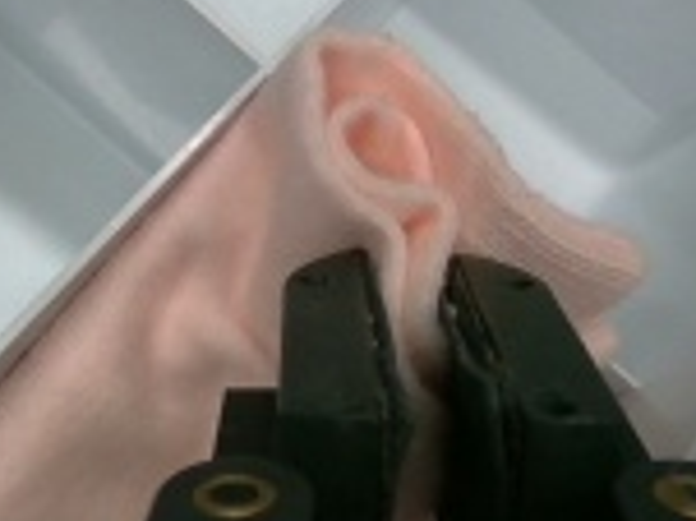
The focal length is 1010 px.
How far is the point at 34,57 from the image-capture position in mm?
165

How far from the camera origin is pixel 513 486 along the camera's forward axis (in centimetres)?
7.6

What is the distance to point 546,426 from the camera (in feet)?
0.238

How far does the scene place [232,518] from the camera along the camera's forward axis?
0.215ft

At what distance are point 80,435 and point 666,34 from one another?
0.132 m

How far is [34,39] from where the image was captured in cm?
16.0

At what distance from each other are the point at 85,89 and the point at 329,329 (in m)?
0.096

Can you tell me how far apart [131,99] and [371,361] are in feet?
0.294

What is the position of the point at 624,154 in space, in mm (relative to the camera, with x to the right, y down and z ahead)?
(53, -20, 196)

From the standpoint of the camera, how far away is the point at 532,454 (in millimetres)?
73

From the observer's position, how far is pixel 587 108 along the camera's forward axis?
19.7cm

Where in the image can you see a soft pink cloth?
[108,394]

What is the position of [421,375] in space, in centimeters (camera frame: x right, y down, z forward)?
(0.7, 1.1, 9.2)

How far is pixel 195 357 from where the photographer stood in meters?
0.105
